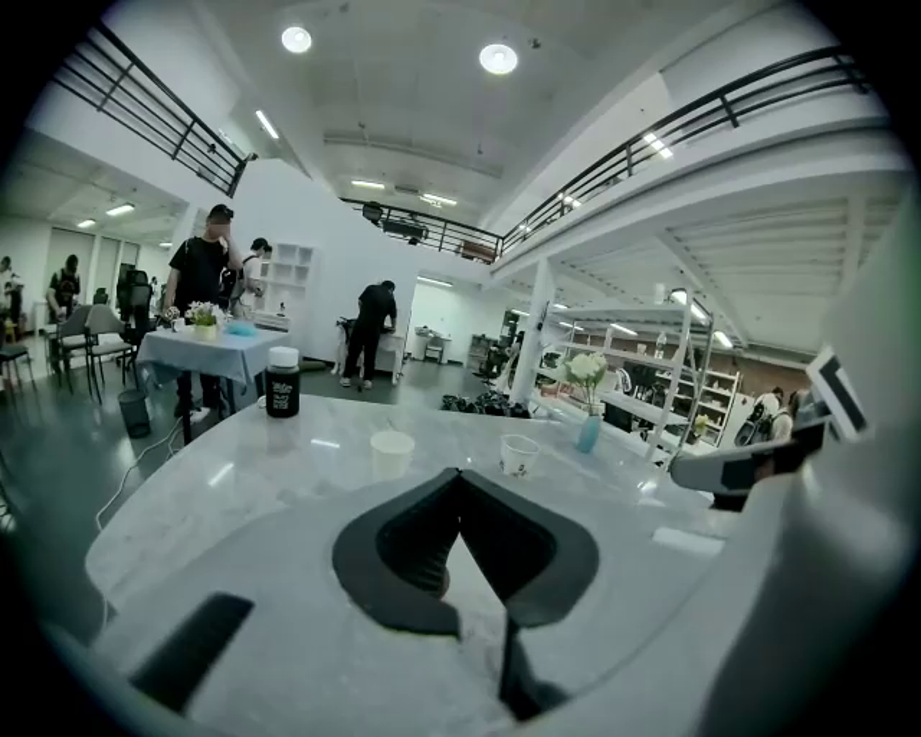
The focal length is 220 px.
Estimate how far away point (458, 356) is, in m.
6.04
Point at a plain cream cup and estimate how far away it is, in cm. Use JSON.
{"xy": [390, 454], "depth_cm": 31.3}
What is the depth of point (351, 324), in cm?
295.1
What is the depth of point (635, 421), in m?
2.26
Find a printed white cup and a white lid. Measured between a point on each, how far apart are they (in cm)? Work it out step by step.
Printed white cup: at (520, 455), depth ≈ 37.1 cm
White lid: at (284, 357), depth ≈ 41.8 cm
Gap across the image ≈ 54.1 cm
Depth gap = 41.8 - 37.1 = 4.7 cm
Total distance = sqrt(gap across the image^2 + depth gap^2) = sqrt(54.1^2 + 4.7^2) = 54.3 cm
